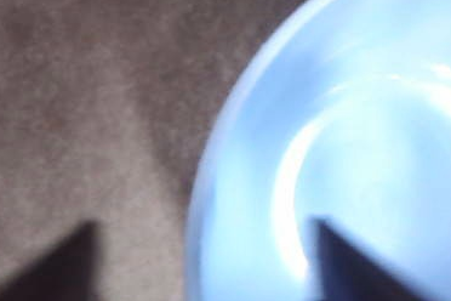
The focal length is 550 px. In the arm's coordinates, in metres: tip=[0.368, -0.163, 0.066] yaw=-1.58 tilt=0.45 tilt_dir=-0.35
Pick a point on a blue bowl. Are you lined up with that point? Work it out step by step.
Blue bowl: at (409, 112)
Going straight down, the gripper lands at: (211, 233)
Offset right in the picture ≈ 0.063 m
Offset up in the picture ≈ 0.029 m
Picture right, in the arm's axes = (cos(yaw), sin(yaw)) = (cos(-1.58), sin(-1.58)) = (-0.009, -1.000)
Picture up, in the arm's axes = (-sin(yaw), cos(yaw)) = (1.000, -0.009)
Move = offset right × picture right + offset up × picture up = 0.063 × (-0.009, -1.000) + 0.029 × (1.000, -0.009) = (0.028, -0.063) m
Target = tip + move = (0.368, -0.163) + (0.028, -0.063) = (0.396, -0.226) m
Distance to move = √(0.028² + (-0.063)²) = 0.069 m
Lined up (within 0.02 m)? 0.069 ≥ 0.02, so no
